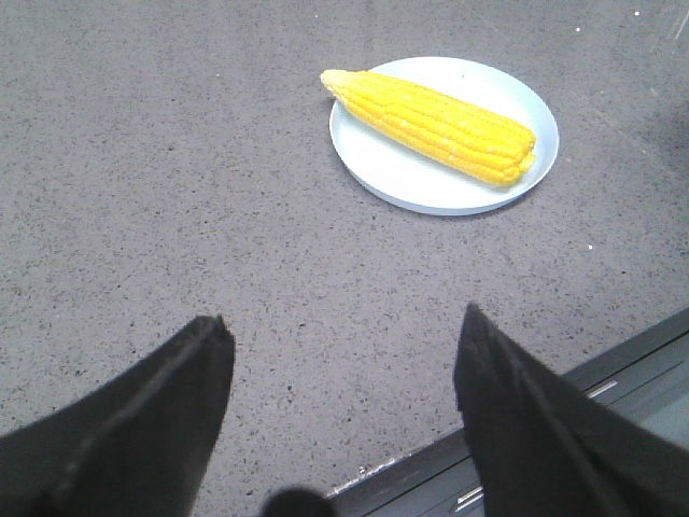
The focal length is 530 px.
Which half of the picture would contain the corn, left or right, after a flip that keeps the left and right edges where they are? right
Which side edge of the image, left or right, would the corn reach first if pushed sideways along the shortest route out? right
